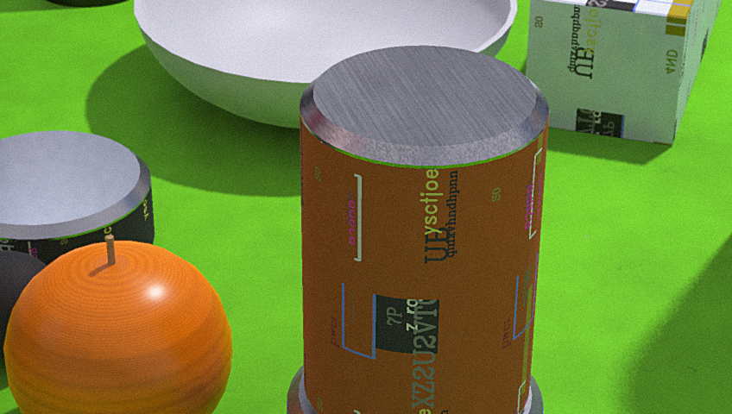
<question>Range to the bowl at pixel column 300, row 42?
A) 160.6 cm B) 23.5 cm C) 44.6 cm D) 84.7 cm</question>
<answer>D</answer>
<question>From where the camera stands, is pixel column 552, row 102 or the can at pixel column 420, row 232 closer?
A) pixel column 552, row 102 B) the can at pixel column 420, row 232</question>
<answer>B</answer>
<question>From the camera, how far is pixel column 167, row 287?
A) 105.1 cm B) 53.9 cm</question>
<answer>B</answer>
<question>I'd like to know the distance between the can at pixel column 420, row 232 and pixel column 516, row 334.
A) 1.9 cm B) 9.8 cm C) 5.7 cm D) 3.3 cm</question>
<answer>C</answer>
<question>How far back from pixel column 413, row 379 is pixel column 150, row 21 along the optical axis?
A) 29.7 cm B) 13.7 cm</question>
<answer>A</answer>
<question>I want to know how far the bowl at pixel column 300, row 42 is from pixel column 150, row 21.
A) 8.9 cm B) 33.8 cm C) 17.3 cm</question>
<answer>A</answer>
